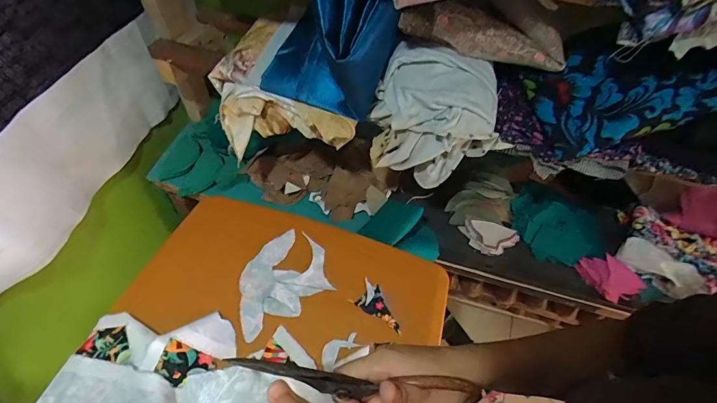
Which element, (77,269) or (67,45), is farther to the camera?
(77,269)

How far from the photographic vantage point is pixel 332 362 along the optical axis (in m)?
0.552

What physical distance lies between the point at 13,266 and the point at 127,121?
34.8 cm

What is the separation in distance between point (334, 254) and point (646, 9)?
1.667 feet

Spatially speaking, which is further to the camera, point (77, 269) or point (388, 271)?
point (77, 269)

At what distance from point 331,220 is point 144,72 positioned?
515 mm

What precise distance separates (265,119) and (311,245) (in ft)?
0.752

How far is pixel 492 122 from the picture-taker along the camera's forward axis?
0.572 metres

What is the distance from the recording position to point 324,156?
89.5 cm

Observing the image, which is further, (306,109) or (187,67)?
(187,67)

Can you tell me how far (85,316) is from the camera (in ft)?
2.680

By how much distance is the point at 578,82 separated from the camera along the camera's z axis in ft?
1.891

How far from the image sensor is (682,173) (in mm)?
580

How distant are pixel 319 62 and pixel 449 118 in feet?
0.738

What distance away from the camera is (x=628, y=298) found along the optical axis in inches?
28.75

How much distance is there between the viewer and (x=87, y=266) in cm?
79.6

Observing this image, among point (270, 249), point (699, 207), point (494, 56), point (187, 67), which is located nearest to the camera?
point (494, 56)

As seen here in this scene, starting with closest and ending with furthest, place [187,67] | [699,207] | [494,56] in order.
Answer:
1. [494,56]
2. [187,67]
3. [699,207]

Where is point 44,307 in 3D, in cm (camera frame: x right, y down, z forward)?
(-59.8, 20.3, 74.5)

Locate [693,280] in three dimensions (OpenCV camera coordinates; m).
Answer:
(0.596, 0.141, 0.696)

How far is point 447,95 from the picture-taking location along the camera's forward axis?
557 mm

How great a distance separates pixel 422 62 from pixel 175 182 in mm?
598

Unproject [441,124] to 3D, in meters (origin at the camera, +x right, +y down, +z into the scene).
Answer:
(0.122, -0.113, 0.575)
